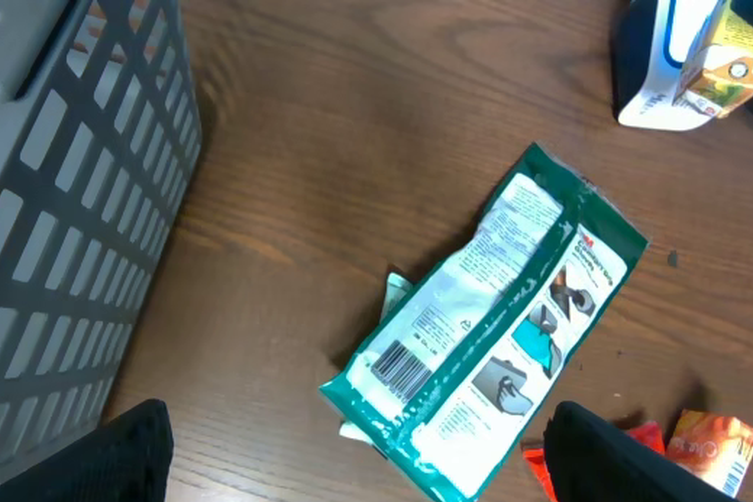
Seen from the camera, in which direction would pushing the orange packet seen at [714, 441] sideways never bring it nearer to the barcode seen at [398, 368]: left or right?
Right.
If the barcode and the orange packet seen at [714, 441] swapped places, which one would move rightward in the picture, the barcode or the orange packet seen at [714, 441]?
The barcode.
